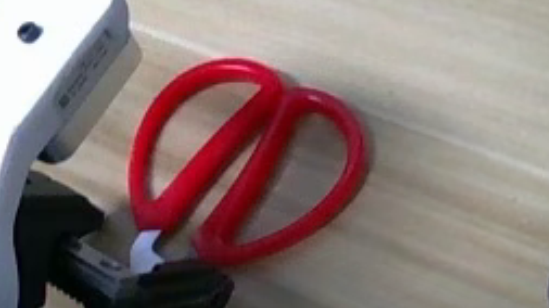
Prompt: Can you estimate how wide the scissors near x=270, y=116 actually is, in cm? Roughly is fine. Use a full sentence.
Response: Width-wise, the scissors near x=270, y=116 comes in at 9 centimetres.

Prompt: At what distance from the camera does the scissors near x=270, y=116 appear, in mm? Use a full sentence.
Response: The camera is separated from the scissors near x=270, y=116 by 331 millimetres.

